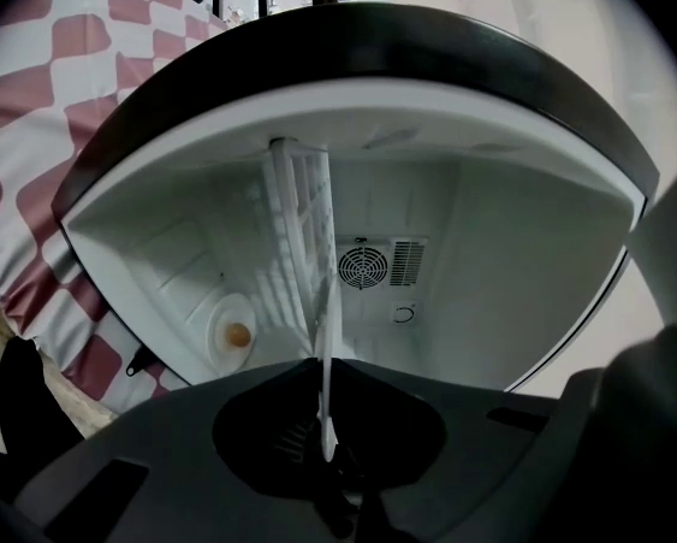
- sensor-to-fan grille near (362,265) distance: 29 cm.
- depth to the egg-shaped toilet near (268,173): Egg-shaped toilet not found.
- Distance (point (387,353), point (239,225)): 36 cm.
- front-most of point (395,161), point (251,235): Point (395,161).
